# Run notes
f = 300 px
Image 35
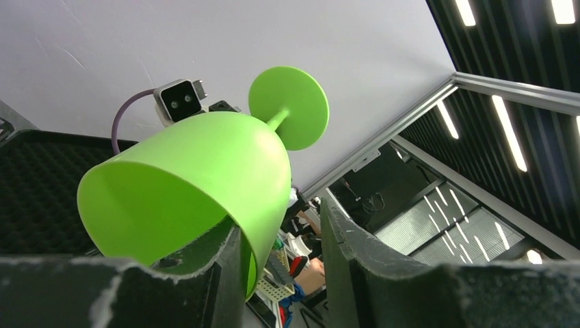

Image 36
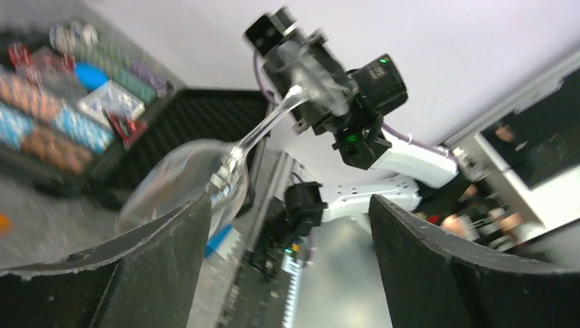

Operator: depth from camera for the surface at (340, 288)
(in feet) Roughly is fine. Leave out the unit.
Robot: 2
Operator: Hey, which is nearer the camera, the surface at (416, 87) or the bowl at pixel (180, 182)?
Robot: bowl at pixel (180, 182)
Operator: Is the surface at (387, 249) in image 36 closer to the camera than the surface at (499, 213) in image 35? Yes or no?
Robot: yes
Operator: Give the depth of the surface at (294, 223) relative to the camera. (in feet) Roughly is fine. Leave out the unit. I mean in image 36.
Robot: 2
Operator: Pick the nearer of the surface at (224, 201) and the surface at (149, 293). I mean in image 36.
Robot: surface at (149, 293)
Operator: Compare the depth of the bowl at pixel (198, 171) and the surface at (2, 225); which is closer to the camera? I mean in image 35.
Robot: bowl at pixel (198, 171)
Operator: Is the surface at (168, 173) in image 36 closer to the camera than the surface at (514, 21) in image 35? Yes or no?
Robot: yes
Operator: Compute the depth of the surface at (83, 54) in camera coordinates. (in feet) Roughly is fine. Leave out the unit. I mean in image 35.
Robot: 2
